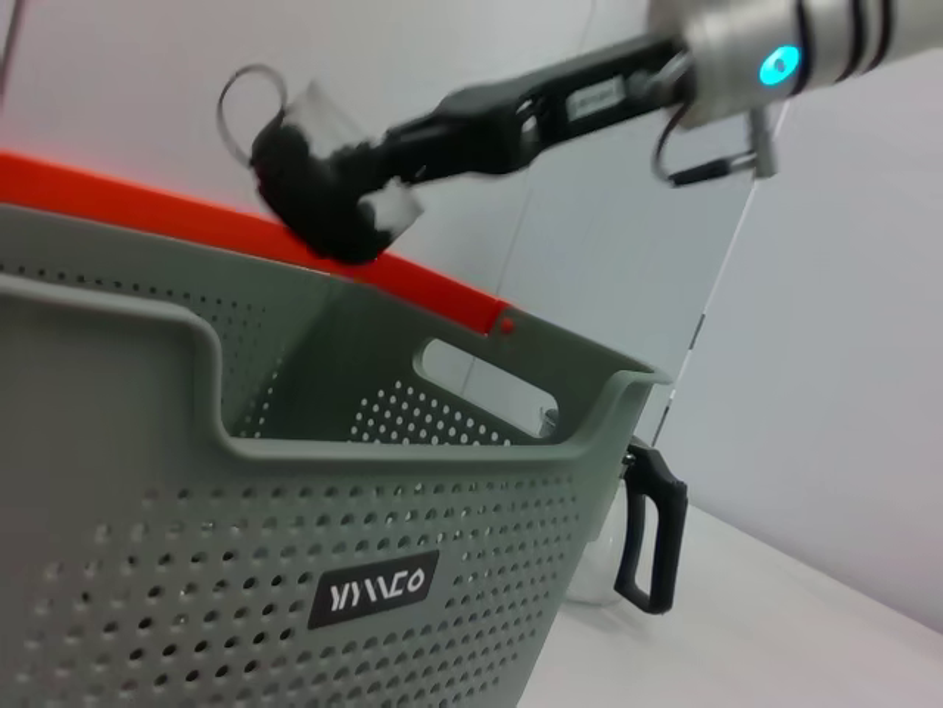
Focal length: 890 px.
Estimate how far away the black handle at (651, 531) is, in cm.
60.3
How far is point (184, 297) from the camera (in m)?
0.512
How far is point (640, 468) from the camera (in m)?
0.614
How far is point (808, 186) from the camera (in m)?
0.961
